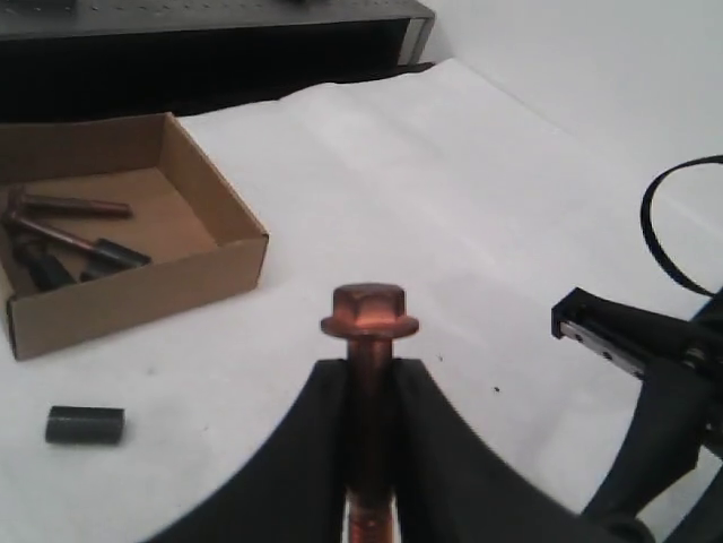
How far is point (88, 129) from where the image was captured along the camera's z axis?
1.326 feet

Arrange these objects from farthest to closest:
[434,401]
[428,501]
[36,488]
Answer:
[36,488] > [434,401] > [428,501]

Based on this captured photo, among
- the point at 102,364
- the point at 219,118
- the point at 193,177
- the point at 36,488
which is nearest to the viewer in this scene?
the point at 36,488

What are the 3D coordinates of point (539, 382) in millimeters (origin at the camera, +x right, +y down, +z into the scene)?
(127, 97, 403)

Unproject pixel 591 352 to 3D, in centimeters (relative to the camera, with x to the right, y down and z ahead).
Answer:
(18.1, 8.3, 44.5)

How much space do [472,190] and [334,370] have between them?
0.503 m

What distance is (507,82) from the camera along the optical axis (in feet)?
2.709

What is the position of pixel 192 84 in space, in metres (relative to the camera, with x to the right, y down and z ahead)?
(-0.176, -0.169, 0.580)

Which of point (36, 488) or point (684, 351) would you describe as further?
point (36, 488)

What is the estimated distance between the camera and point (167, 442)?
0.293 metres

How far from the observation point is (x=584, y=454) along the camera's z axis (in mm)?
365

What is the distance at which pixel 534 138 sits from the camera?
2.427ft

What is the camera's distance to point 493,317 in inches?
17.46

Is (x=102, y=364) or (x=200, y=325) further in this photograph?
(x=200, y=325)

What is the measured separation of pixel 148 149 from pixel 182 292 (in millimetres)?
151

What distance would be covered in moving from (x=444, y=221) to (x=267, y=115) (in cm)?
21.4

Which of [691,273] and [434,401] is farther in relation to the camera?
[691,273]

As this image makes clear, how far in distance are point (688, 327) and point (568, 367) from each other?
22.1 cm

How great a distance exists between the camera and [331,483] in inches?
2.98

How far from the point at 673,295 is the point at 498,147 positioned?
25.8 centimetres

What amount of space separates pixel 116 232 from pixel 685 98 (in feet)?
2.146

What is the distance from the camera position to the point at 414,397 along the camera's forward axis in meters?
0.096

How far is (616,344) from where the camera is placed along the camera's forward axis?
231mm
